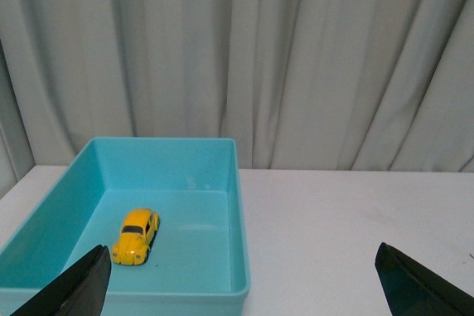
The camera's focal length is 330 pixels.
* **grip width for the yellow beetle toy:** 41mm
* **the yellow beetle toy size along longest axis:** 83mm
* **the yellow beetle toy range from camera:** 421mm
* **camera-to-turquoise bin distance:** 372mm
